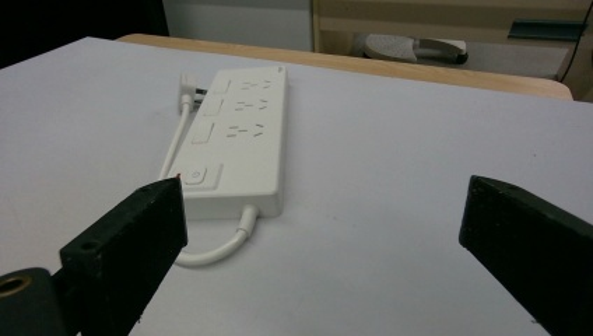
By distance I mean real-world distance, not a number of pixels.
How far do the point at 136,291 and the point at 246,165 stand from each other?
16.3cm

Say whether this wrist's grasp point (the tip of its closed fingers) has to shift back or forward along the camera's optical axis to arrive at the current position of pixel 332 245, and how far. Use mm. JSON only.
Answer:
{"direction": "forward", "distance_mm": 87}

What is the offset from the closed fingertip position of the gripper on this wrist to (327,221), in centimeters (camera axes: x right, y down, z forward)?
(1.4, 3.2, 10.3)

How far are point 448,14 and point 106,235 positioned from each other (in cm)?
149.5

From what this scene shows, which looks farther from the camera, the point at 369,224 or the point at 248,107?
the point at 248,107

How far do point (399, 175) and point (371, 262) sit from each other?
8.5cm

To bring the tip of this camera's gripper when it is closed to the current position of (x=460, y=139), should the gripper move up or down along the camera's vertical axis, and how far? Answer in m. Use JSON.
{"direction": "up", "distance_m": 0.032}

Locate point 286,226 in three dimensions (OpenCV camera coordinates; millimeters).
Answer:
(-7, 41, 215)

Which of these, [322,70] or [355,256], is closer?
[355,256]

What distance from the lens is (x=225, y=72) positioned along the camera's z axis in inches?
14.30

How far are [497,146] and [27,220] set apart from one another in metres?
0.392

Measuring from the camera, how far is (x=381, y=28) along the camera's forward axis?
4.473 feet

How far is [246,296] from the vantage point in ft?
0.584

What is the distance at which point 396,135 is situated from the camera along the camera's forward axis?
0.940 ft

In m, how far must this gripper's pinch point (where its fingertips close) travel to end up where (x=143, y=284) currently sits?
0.064

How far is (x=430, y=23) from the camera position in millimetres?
1282

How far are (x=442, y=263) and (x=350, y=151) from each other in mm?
121

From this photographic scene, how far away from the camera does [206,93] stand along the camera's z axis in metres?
0.346

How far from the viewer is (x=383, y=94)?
13.63 inches

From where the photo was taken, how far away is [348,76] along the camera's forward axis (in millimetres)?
387

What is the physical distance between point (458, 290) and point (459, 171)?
0.349 feet

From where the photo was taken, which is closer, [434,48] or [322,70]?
[322,70]

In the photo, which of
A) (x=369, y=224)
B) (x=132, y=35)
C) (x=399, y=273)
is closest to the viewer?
(x=399, y=273)

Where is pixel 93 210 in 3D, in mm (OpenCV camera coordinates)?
(-161, 34, 240)

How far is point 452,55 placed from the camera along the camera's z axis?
5.964ft

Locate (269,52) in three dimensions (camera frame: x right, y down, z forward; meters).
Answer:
(-0.046, -0.199, 0.525)

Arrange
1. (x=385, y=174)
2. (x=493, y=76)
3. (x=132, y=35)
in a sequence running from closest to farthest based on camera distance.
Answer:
(x=385, y=174) → (x=493, y=76) → (x=132, y=35)
